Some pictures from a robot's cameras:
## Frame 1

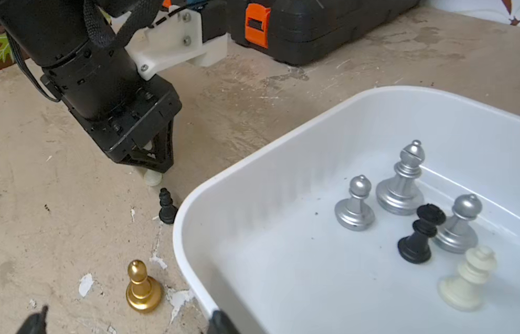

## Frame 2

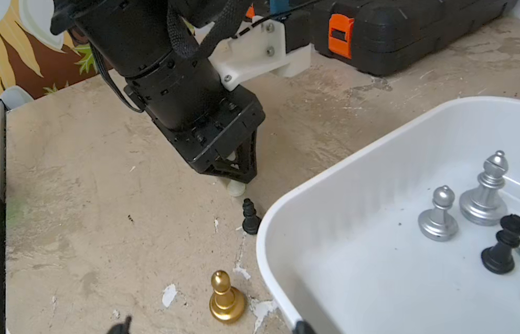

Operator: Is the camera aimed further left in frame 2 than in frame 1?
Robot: yes
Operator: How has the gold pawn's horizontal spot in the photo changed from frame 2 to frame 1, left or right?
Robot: left
